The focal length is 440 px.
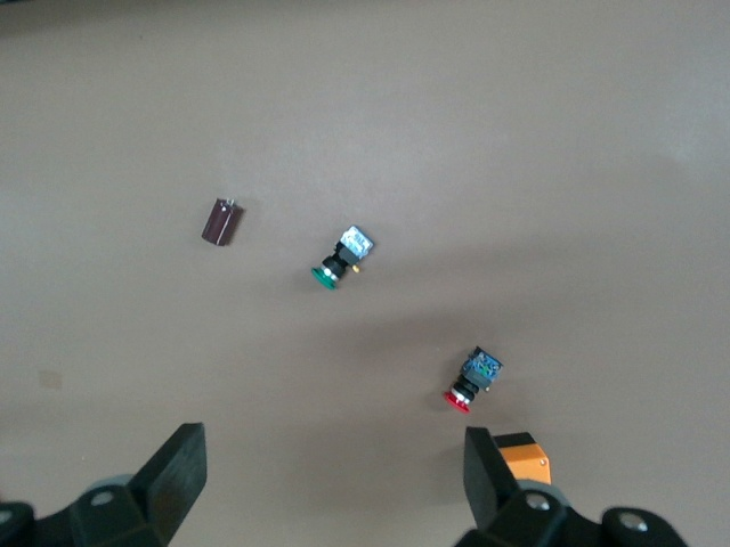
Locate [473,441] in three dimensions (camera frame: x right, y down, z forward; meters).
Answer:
(0.033, 0.051, 0.136)

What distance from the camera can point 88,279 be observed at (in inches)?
21.94

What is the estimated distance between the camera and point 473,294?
0.552 m

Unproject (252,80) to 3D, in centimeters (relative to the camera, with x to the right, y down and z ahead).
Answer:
(-13.6, -23.0, 51.8)

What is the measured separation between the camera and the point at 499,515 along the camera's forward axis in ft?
0.338

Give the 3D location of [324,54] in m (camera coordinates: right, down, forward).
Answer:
(-0.051, -0.259, 0.513)

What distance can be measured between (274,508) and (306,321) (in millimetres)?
269

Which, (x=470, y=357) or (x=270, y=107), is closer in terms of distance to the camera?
(x=270, y=107)

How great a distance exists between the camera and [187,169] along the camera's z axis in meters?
0.535

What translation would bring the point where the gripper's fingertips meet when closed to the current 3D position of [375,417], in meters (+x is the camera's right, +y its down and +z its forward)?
(0.021, 0.127, 0.414)

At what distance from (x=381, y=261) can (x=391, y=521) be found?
0.358 m

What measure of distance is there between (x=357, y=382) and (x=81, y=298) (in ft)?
1.216

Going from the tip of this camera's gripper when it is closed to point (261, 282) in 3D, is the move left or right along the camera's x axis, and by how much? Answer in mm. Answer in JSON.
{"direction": "left", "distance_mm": 122}

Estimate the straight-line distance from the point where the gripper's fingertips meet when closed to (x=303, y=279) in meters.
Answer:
0.398

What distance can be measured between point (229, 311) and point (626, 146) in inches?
20.67

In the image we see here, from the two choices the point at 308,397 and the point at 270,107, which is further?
the point at 308,397

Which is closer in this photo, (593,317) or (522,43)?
(522,43)

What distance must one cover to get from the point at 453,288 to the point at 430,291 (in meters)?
0.029

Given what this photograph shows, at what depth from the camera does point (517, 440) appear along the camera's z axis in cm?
56.4

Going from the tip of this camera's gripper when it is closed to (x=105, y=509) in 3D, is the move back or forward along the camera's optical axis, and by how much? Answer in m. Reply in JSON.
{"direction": "back", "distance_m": 0.061}

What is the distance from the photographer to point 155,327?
0.565 m

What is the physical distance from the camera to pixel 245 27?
0.510 metres

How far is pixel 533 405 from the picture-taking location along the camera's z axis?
57.2 cm

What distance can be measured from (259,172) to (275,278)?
13.1 cm

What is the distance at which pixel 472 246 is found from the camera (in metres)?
0.543
